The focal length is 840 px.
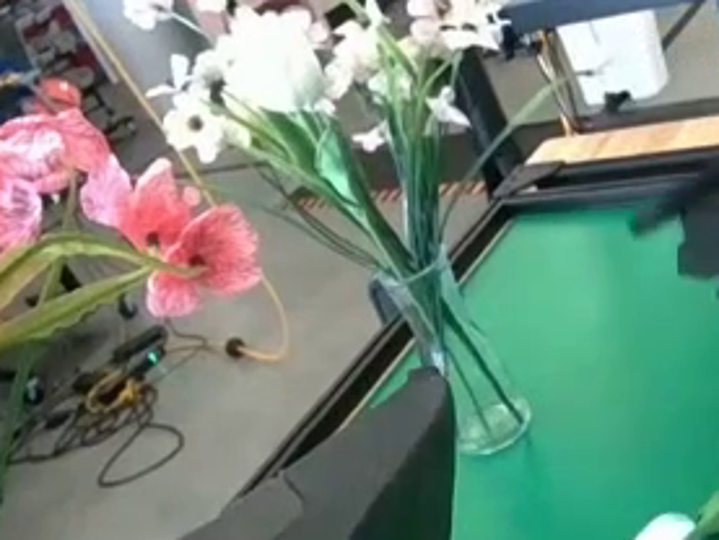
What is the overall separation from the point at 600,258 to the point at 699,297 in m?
0.122

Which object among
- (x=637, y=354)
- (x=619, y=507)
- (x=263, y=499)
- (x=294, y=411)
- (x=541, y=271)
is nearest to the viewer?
(x=263, y=499)

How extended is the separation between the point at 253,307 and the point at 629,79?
5.542ft

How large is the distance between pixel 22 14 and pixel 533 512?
5.850 metres

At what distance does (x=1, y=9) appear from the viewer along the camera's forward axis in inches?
220.10

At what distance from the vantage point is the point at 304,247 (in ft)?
10.899

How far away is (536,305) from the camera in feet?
2.260

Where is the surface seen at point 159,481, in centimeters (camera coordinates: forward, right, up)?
(241.5, -52.2, -57.2)

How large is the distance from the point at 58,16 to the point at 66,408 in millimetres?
3548

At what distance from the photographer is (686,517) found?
43.6cm

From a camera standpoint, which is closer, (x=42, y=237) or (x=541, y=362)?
(x=42, y=237)

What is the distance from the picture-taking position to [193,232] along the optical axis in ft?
0.782

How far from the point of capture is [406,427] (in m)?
0.087

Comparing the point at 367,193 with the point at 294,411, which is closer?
the point at 367,193

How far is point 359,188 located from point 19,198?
28.4 cm

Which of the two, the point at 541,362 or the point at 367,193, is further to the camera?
the point at 541,362

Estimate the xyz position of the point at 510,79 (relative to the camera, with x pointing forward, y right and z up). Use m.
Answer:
(3.554, 0.651, 0.820)

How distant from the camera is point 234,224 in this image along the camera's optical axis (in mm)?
244

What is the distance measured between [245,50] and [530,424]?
317 mm

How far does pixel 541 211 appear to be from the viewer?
827mm

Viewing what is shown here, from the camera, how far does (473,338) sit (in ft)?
1.822

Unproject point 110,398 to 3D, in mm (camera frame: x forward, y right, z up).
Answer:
(2971, -797, -423)

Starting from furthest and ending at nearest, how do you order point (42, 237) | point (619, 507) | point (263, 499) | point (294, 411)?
point (294, 411) > point (619, 507) > point (42, 237) > point (263, 499)
